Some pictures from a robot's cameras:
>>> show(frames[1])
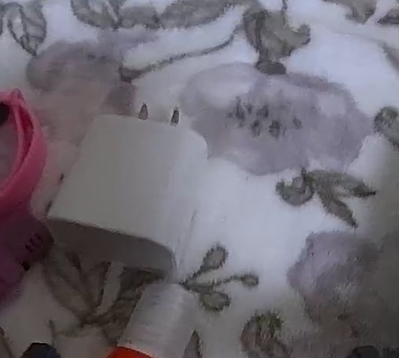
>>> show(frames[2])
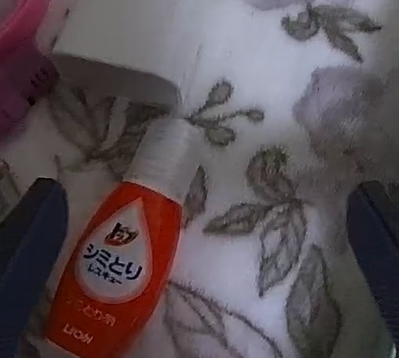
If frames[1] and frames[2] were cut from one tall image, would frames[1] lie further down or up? up
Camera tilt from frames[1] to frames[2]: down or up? down
